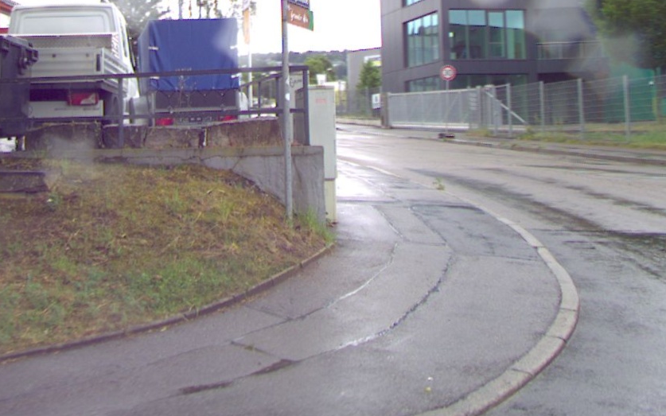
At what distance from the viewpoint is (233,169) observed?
24.6 ft

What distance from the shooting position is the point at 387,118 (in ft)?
164

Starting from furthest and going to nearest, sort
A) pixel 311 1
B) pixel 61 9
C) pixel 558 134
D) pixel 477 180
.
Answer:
pixel 558 134
pixel 477 180
pixel 61 9
pixel 311 1

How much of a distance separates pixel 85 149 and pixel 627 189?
9.37 m

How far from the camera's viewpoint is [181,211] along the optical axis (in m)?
6.59

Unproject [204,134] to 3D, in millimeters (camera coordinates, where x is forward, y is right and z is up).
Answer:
(8087, -1328, 717)

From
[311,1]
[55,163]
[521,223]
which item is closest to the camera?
[55,163]

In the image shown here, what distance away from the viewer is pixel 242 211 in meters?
6.85

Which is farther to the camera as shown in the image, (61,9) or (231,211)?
(61,9)

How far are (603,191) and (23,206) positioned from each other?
31.9 feet

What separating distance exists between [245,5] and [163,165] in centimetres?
3969

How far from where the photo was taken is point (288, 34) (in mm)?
7136

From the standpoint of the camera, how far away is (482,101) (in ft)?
127

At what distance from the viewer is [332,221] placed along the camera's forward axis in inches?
333

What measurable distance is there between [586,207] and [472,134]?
24.0 m

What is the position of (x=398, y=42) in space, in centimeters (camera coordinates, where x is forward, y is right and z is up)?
(5787, 458, 1143)

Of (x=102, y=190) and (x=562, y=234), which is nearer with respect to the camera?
(x=102, y=190)

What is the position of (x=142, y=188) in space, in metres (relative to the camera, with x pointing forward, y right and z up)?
(6.85, -1.66, 0.15)

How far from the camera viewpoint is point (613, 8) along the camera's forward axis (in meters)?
31.0

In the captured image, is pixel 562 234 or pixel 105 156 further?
pixel 562 234

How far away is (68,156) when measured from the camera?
24.1 feet

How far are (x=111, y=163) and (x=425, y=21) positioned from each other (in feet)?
161

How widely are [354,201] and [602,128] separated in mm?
21887
